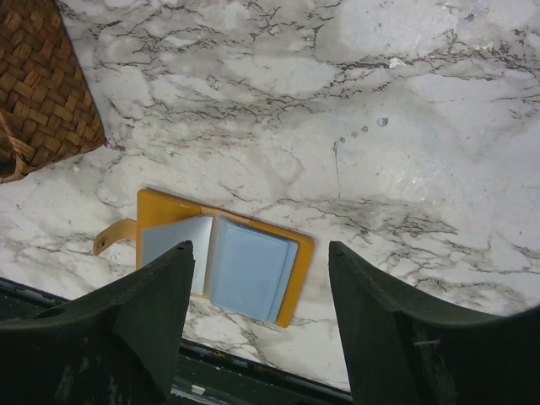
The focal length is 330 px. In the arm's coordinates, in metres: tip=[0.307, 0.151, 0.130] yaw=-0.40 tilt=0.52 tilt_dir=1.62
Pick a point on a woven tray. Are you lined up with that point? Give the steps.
Woven tray: at (49, 117)
Spot straight below the gripper: (301, 171)
Error right in the picture ≈ -0.171 m
Error up in the picture ≈ 0.044 m
Picture right, in the arm's axes = (cos(yaw), sin(yaw)) = (cos(-0.40), sin(-0.40)) = (0.921, -0.389)
Picture up, in the arm's axes = (-sin(yaw), cos(yaw)) = (0.389, 0.921)
Move = error right × picture right + error up × picture up = -0.171 × (0.921, -0.389) + 0.044 × (0.389, 0.921) = (-0.140, 0.107) m
Target = tip + move = (0.307, 0.151) + (-0.140, 0.107) = (0.167, 0.258) m
Length of the move = √((-0.140)² + 0.107²) = 0.176 m
Lined up (within 0.02 m)? 0.176 ≥ 0.02, so no
